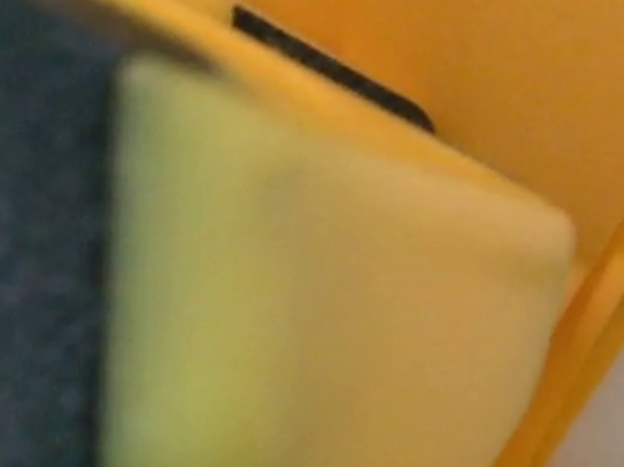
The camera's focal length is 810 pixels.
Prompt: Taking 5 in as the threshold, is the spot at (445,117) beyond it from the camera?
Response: No

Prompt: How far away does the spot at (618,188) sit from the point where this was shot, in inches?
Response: It's roughly 2.7 in from the lens.

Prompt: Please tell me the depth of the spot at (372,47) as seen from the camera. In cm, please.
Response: 7.9 cm.

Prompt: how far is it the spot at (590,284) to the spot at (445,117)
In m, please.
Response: I'd say 0.020 m.

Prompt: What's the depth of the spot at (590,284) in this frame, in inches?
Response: Close to 2.8 in.

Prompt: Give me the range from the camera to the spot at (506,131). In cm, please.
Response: Somewhere near 7.3 cm.

